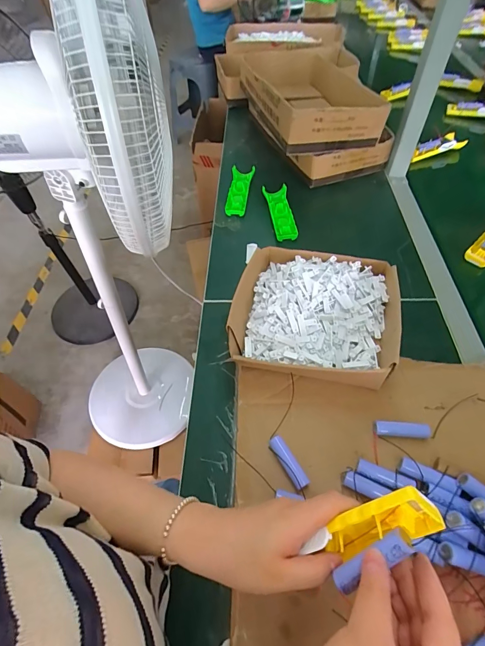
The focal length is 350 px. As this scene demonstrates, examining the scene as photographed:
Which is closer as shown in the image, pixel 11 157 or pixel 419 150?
pixel 11 157

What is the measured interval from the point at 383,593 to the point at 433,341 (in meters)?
0.394

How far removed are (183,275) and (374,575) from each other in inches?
58.09

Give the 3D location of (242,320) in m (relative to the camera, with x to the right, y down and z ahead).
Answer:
(0.001, -0.005, 0.525)

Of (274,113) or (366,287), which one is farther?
(274,113)

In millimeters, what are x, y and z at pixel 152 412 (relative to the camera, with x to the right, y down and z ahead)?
(-298, 293, 1149)

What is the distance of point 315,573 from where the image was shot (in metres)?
0.273

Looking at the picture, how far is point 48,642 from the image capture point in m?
0.184

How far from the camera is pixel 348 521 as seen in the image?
278 mm

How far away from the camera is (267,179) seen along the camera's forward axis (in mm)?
789

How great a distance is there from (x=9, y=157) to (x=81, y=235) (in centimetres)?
19.2

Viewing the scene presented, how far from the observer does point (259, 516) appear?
0.981ft

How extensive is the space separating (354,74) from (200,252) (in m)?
0.816

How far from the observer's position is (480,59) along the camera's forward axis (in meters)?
1.335

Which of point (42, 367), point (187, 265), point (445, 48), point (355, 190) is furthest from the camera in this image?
point (187, 265)

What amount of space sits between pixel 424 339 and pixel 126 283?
1359 millimetres

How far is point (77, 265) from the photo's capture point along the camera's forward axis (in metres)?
1.429

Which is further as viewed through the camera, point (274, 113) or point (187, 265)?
point (187, 265)

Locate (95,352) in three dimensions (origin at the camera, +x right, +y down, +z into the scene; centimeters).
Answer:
(-58.6, 11.6, 139.2)

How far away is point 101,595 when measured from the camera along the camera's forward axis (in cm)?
22.8

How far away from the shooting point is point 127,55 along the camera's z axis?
57.7 cm

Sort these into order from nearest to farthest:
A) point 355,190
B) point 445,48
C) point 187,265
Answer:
point 445,48 < point 355,190 < point 187,265

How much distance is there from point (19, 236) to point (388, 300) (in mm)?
1781
